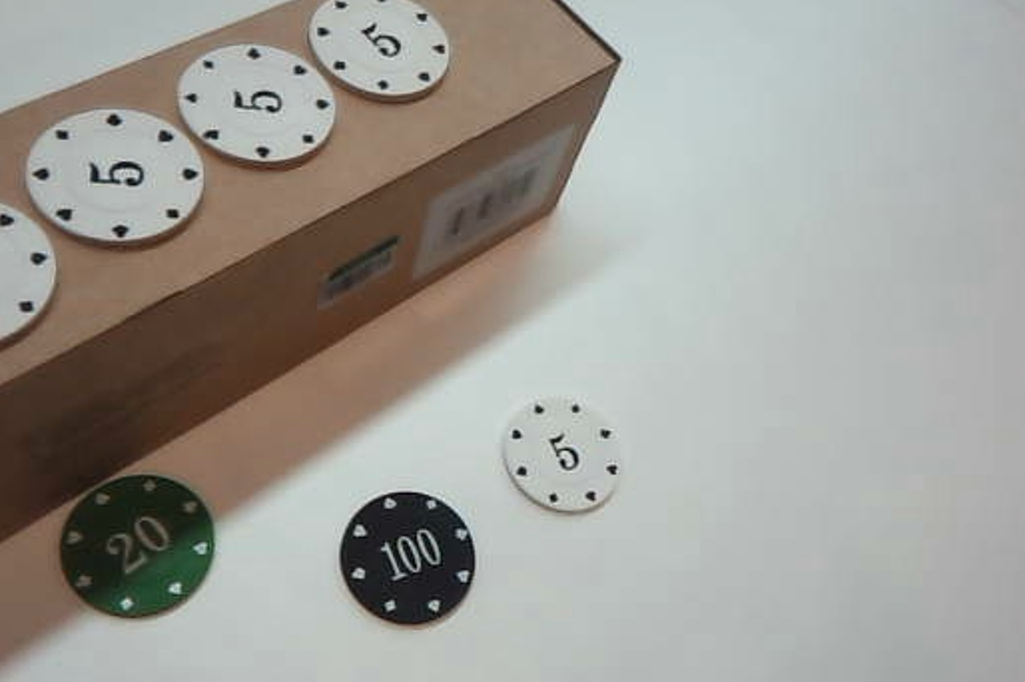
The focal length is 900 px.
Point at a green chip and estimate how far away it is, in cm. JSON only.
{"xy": [140, 543], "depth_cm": 24.1}
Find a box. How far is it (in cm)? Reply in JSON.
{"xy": [186, 312], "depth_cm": 21.1}
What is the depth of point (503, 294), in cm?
30.5
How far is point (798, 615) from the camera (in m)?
0.28
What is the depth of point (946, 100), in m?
0.40
